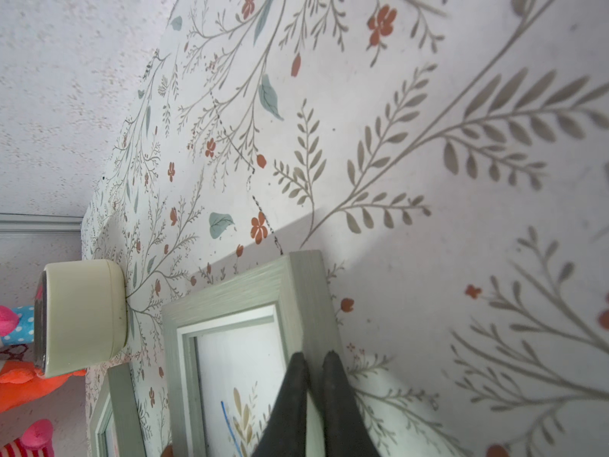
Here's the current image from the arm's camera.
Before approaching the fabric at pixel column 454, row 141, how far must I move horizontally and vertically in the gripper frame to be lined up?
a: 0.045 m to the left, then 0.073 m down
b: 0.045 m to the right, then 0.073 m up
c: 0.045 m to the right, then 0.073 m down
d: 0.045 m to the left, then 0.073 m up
b
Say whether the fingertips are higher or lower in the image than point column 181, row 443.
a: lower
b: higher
b
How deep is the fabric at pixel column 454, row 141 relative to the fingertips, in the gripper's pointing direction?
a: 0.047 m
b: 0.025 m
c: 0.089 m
b
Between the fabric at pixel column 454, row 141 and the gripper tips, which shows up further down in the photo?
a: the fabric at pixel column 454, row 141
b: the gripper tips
b
